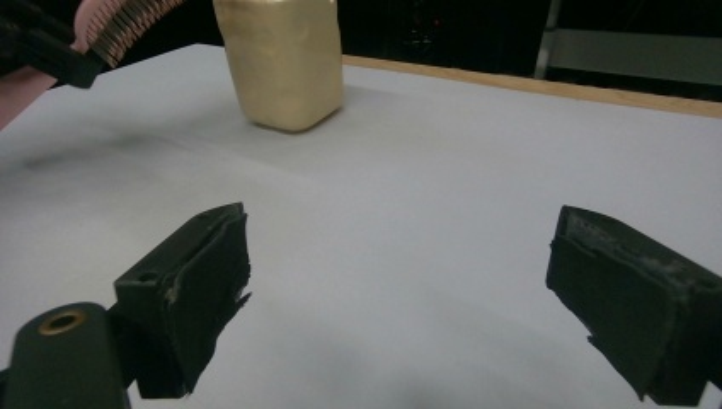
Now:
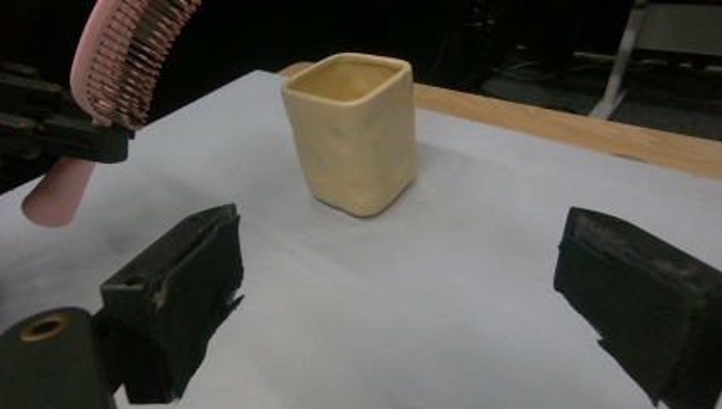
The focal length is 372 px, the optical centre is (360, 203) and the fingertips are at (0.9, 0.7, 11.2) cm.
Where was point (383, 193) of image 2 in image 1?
[311, 108]
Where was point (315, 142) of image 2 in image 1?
[247, 50]
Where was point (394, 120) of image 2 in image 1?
[318, 31]
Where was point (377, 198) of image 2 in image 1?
[305, 110]
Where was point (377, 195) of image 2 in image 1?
[304, 106]
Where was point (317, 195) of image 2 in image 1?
[251, 116]
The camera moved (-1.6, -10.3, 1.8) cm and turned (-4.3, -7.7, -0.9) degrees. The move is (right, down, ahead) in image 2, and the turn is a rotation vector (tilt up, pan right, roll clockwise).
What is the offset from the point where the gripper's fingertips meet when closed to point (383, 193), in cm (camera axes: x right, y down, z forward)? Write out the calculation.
Match in image 1: (311, 108)
Lens distortion: small
Corrected for the turn = (311, 108) rotated by (4.3, 7.7, 0.9) degrees = (363, 78)
Disparity in y = 78 - 193 = -115 px
Pixels from centre = 78 - 203 = -125 px
Depth = (focal length * move down - pixels from centre * move ahead) / disparity = (372 * (-10.3) - (-125) * 1.8) / (-115) = (-3831.6 - (-225)) / (-115) = -3606.6 / (-115) = 31.4 cm
Right of the camera = (x - centre x) * depth / focal length = (383 - 360) * 31.4 / 372 = 1.9 cm
Down from the camera = (y - centre y) * depth / focal length = (193 - 203) * 31.4 / 372 = -0.8 cm
From the fingertips = (right, down, depth) - fingertips = (1.9, -0.8, 31.4) - (0.9, 0.7, 11.2) = (1.0, -1.5, 20.2) cm
If I closed now, would that point be between the fingertips? no
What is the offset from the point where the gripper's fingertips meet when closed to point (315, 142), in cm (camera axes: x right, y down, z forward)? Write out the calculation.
Match in image 1: (247, 50)
Lens distortion: small
Corrected for the turn = (247, 50) rotated by (4.3, 7.7, 0.9) degrees = (300, 20)
Disparity in y = 20 - 142 = -122 px
Pixels from centre = 20 - 203 = -183 px
Depth = (focal length * move down - pixels from centre * move ahead) / disparity = (372 * (-10.3) - (-183) * 1.8) / (-122) = (-3831.6 - (-329.4)) / (-122) = -3502.2 / (-122) = 28.7 cm
Right of the camera = (x - centre x) * depth / focal length = (315 - 360) * 28.7 / 372 = -3.5 cm
Down from the camera = (y - centre y) * depth / focal length = (142 - 203) * 28.7 / 372 = -4.7 cm
From the fingertips = (right, down, depth) - fingertips = (-3.5, -4.7, 28.7) - (0.9, 0.7, 11.2) = (-4.4, -5.4, 17.5) cm
If I closed now, would that point be between the fingertips? no
